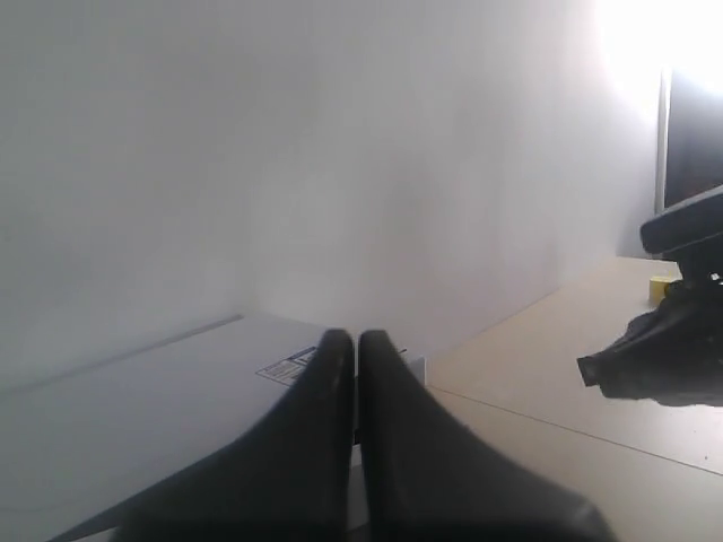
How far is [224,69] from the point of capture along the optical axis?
77.4cm

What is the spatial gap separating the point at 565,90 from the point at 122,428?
4.919 feet

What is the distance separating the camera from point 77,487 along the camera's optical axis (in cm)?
43.4

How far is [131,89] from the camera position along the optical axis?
682 millimetres

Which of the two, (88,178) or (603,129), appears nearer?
(88,178)

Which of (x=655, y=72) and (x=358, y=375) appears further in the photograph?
(x=655, y=72)

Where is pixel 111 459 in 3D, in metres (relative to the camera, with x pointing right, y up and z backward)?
(-0.209, -0.179, -0.473)

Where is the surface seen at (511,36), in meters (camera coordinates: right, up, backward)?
(0.365, 0.504, -1.347)

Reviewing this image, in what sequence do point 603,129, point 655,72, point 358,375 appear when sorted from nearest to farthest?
1. point 358,375
2. point 603,129
3. point 655,72

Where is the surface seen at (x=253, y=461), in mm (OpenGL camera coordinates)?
(-13, -25, -66)

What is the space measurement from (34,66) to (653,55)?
2.26 meters

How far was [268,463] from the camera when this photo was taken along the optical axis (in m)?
0.07

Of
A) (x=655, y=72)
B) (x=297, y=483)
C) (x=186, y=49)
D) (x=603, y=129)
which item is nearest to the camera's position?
(x=297, y=483)

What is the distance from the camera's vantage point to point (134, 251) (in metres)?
0.71

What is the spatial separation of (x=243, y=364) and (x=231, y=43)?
0.44m

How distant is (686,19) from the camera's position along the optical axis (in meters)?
2.41

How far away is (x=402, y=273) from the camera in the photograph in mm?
1140

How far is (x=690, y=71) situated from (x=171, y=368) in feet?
8.84

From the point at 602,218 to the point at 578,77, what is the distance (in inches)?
22.09

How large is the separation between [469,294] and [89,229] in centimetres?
91.7

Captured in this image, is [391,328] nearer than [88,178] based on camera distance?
No

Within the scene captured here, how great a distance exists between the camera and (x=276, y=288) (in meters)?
0.89

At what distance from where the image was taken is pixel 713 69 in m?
2.50
